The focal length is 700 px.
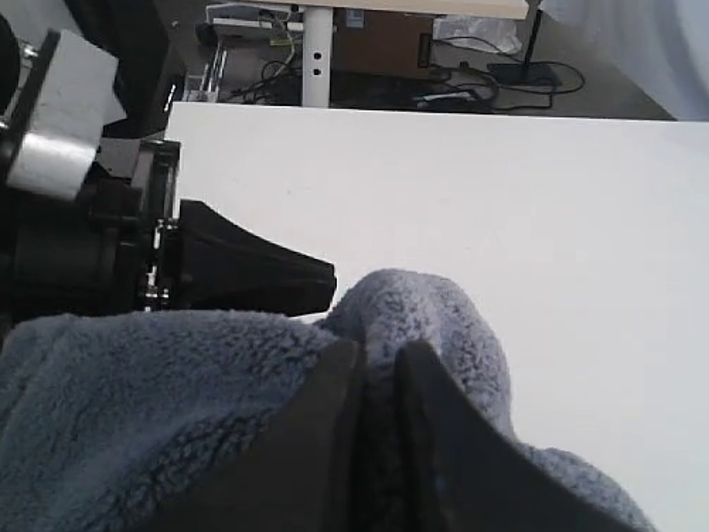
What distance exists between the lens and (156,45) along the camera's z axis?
2178 millimetres

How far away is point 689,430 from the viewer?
0.51 metres

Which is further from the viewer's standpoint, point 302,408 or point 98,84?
point 98,84

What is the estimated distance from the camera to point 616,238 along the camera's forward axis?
0.67m

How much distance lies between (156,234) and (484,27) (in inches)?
92.53

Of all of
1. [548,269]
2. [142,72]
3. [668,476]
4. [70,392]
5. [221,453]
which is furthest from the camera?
[142,72]

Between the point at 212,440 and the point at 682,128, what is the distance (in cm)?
85.9

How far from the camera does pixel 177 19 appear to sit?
2567 mm

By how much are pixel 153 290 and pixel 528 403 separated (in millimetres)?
329

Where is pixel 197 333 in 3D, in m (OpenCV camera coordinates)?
(-0.031, 0.013, 0.138)

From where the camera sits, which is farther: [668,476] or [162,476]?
[668,476]

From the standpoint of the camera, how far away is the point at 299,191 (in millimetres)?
672

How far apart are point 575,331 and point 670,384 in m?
0.08

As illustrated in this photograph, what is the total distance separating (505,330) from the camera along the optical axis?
563 millimetres

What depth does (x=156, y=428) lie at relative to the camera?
12.7 centimetres

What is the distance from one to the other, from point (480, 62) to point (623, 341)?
203.3cm

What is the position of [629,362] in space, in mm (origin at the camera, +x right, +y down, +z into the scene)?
(216, 76, 552)

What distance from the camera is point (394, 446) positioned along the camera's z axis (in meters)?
0.11

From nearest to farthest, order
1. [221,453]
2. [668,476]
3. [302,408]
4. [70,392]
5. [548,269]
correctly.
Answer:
[302,408] < [221,453] < [70,392] < [668,476] < [548,269]

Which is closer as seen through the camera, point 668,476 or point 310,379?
point 310,379

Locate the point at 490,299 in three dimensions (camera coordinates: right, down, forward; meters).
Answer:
(0.115, 0.028, 0.589)

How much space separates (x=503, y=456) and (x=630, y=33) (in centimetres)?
187.7

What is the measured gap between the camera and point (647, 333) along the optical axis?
1.894ft
